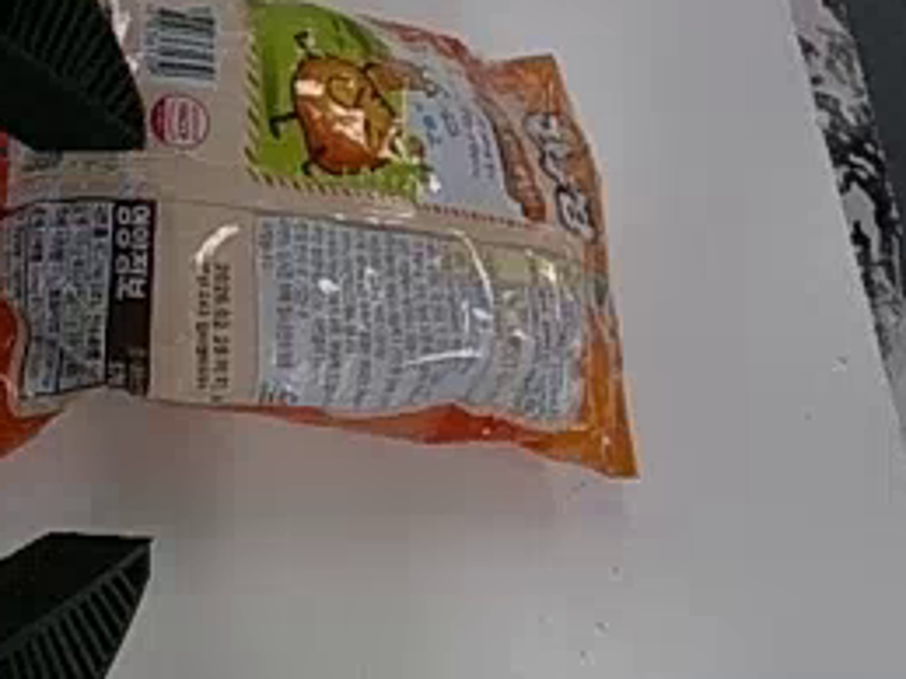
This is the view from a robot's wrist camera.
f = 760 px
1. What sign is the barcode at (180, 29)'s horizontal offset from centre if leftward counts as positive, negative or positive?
positive
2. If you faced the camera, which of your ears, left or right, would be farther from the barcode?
left
